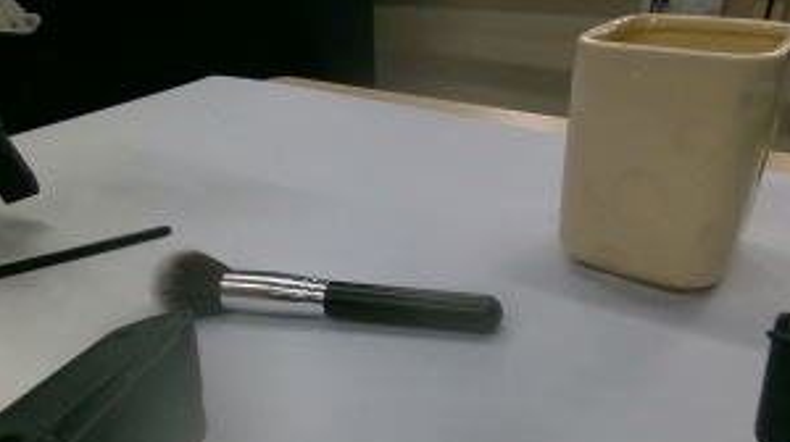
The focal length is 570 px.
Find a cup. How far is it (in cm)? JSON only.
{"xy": [675, 140], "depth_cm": 23.1}
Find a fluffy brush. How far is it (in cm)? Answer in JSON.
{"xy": [330, 295], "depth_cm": 25.9}
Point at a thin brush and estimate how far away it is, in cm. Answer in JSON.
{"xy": [27, 261], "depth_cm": 32.2}
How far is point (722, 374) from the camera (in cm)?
22.5
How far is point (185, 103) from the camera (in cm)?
58.6
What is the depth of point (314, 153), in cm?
44.9
